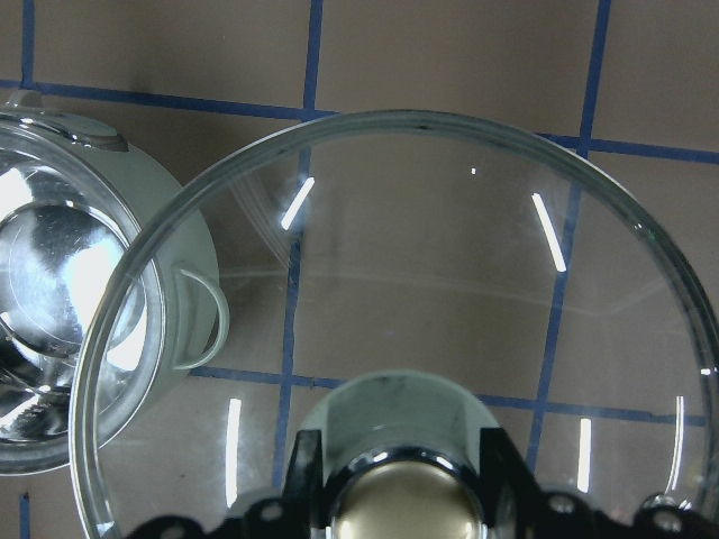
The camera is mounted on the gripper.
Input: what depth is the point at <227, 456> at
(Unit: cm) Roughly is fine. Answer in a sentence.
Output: Its depth is about 50cm.
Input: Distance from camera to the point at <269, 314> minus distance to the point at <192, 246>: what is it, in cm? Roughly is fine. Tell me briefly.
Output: Close to 10cm.
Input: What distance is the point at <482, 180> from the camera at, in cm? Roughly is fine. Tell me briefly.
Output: About 44cm from the camera.
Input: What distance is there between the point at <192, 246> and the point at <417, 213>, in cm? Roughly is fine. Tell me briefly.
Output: Roughly 19cm.
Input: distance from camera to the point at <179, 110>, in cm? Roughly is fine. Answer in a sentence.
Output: Its depth is about 45cm.
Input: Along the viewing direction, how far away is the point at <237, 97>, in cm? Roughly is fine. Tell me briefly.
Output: Somewhere near 44cm.
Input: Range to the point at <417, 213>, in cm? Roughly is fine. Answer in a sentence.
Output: The camera is 45cm from the point at <417, 213>.
